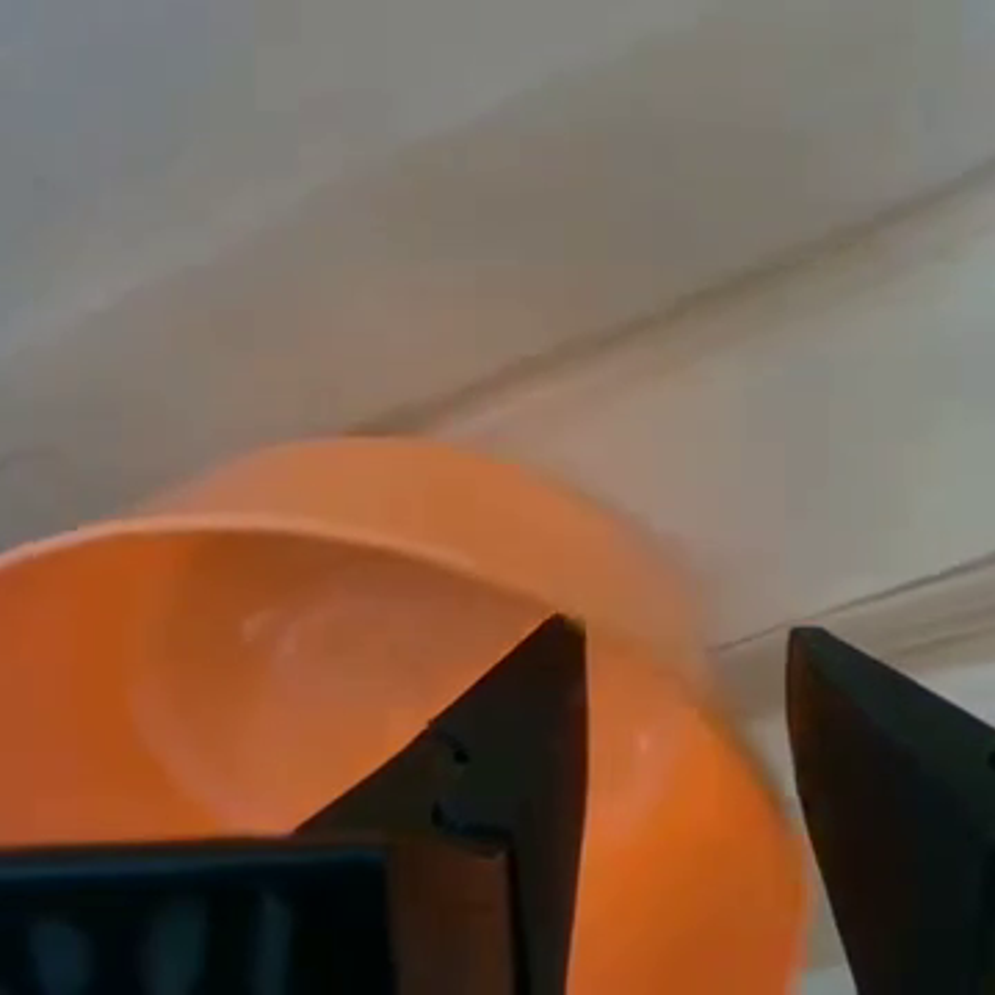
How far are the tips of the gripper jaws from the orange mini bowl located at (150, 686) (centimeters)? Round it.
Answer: 9cm.
